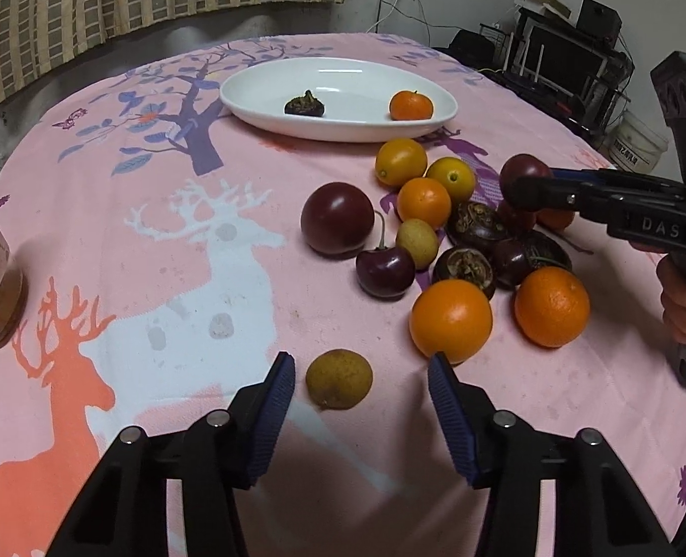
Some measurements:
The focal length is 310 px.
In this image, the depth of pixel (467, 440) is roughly 6.8 cm.
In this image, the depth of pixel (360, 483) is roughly 10.4 cm.
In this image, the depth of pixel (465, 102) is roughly 36.9 cm.
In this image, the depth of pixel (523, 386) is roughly 13.2 cm.
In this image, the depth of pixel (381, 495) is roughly 10.1 cm.
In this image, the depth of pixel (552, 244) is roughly 17.4 cm.
